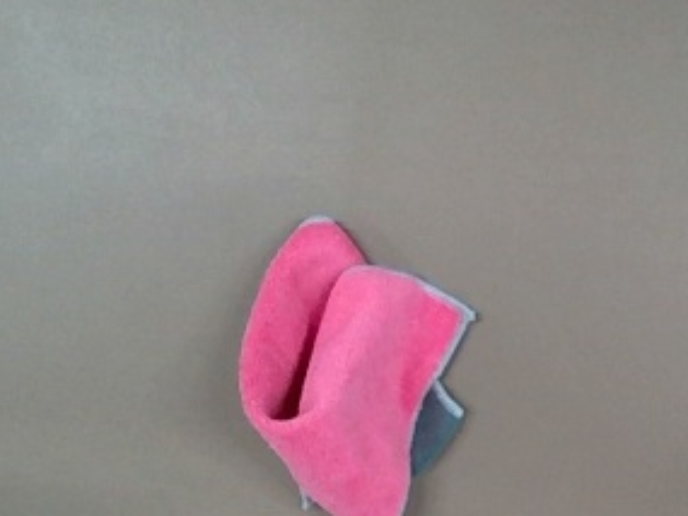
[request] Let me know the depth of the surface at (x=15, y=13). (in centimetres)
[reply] 60.3 cm
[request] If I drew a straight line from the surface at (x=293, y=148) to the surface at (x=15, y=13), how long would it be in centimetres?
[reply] 17.9 cm
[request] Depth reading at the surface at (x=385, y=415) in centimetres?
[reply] 54.5 cm
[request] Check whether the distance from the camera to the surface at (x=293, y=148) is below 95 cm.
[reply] Yes
